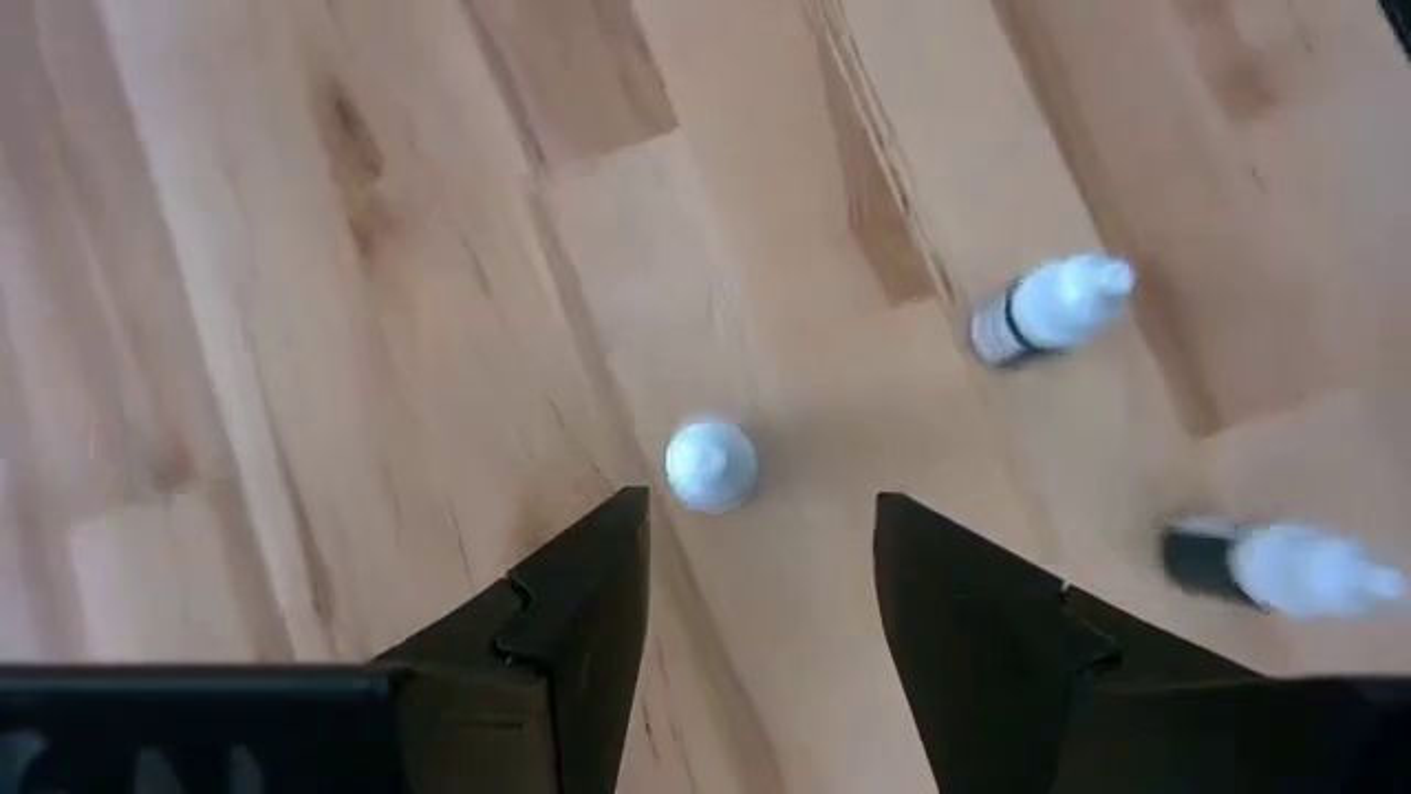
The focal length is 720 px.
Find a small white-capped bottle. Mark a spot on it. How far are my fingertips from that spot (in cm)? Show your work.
Where the fingertips would meet: pixel (777, 528), depth ≈ 11.0 cm
Small white-capped bottle: pixel (1290, 570), depth ≈ 13.4 cm
Ahead = object depth - fingertip depth = 13.4 - 11.0 = 2.4 cm
Right of the fingertips ≈ 10.0 cm
Down from the fingertips ≈ 1.3 cm
Distance = √(ahead² + right² + down²) = √(2.4² + 10.0² + 1.3²) = 10.4 cm
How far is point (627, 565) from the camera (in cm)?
8.2
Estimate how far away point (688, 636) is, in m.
0.168
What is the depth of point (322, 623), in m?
0.170
